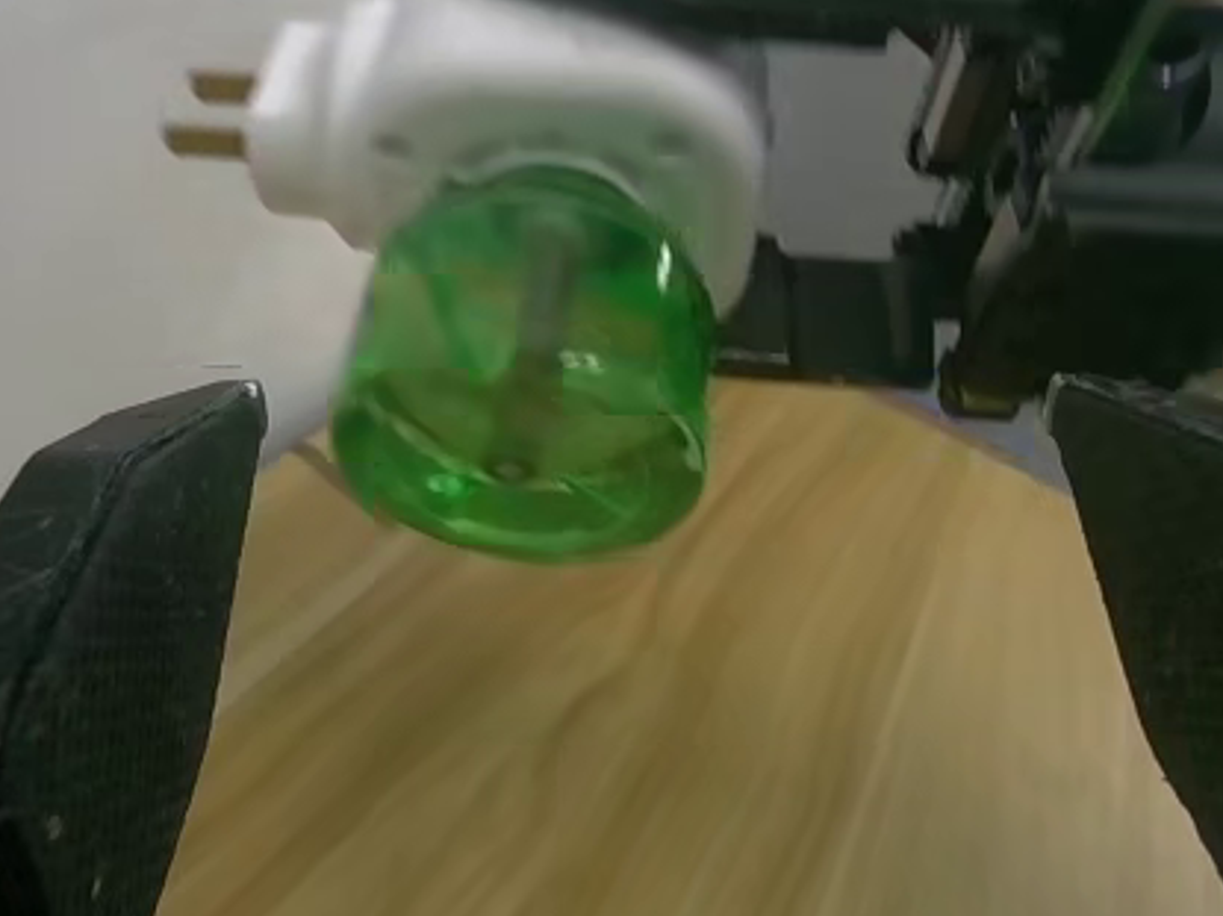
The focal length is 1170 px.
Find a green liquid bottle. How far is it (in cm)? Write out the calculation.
Pixel: (520, 416)
Edges: (493, 551), (588, 174)
Span in pixels = √((588 - 493)² + (551 - 174)²) = 389 px
Real span ≈ 4.7 cm
Depth = focal length · real span / span in pixels = 1170 · 4.7 / 389 = 14.1 cm
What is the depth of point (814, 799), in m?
0.29
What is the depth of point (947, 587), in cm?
39.3
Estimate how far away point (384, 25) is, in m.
0.14
